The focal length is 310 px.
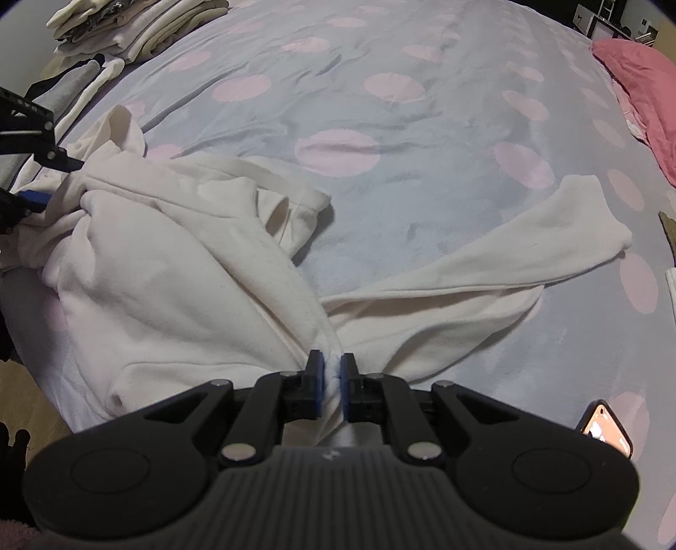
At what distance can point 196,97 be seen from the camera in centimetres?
30.9

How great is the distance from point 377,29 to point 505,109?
0.925ft

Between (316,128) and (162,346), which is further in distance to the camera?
(316,128)

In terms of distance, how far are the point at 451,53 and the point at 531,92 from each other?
14.1 centimetres

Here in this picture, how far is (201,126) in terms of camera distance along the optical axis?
28.0 centimetres

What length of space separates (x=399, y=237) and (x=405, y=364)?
0.10 metres

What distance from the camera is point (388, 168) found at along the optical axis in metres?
0.25

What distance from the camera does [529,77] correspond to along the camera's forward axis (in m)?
0.36

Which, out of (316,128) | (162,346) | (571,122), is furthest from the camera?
(571,122)

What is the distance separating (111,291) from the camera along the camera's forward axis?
139 mm

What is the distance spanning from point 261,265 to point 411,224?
122 millimetres

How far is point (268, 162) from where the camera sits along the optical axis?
0.770 ft

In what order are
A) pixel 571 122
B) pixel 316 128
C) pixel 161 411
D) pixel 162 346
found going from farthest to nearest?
pixel 571 122 > pixel 316 128 > pixel 162 346 > pixel 161 411

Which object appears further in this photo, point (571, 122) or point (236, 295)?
point (571, 122)

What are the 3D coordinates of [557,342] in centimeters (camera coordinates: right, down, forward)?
(16.5, 4.4, 18.5)

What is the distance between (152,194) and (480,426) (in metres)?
0.20

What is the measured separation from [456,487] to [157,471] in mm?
56

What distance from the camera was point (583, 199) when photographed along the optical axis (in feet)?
0.75

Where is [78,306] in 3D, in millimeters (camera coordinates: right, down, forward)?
(-157, 15, 146)

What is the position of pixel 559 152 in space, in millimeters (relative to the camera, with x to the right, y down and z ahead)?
(270, -156, 278)

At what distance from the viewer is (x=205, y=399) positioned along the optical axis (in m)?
0.07

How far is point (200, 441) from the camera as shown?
61 mm
